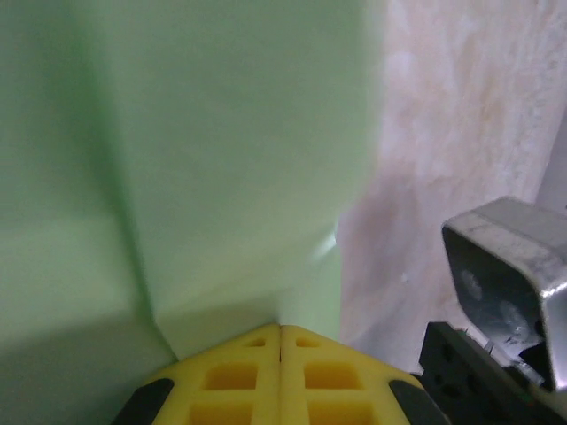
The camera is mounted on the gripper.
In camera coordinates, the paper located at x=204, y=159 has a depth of 6.3 centimetres.
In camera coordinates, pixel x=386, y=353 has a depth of 17.5 centimetres.
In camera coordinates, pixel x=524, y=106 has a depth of 26.9 centimetres.
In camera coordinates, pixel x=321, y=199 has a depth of 9.4 centimetres.
